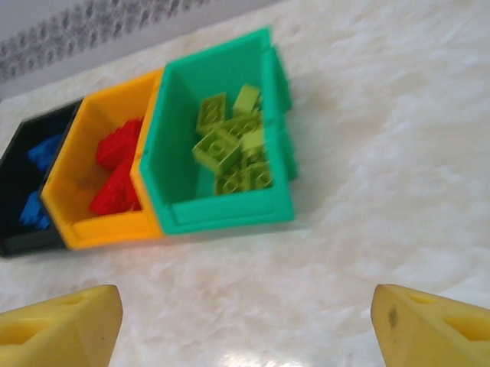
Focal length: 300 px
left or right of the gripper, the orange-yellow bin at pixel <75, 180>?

Left, judging by the image.

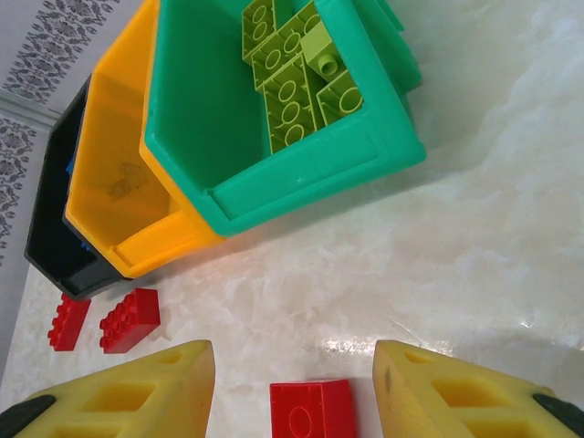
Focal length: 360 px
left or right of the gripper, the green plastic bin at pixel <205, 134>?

Left, judging by the image.

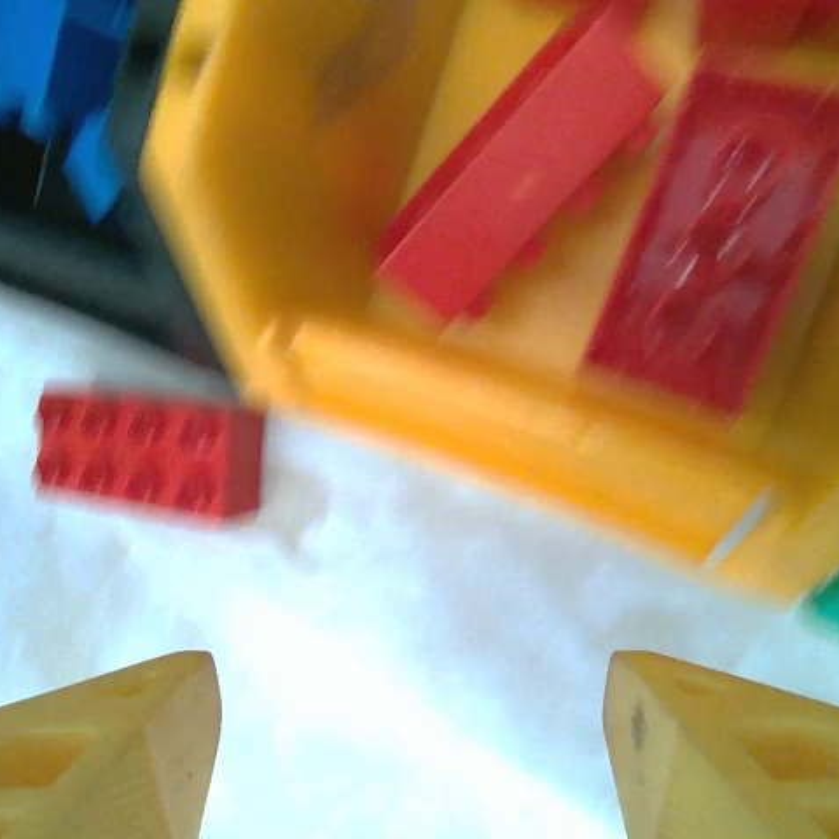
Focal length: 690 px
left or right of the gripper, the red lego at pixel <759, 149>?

Right, judging by the image.

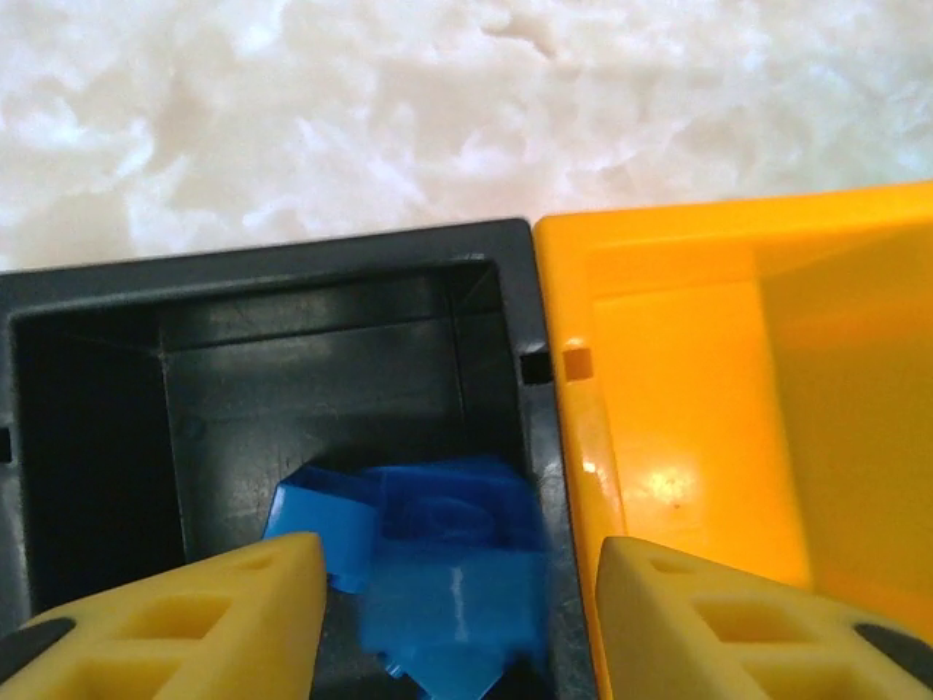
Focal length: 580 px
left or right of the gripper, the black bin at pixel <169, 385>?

Left, judging by the image.

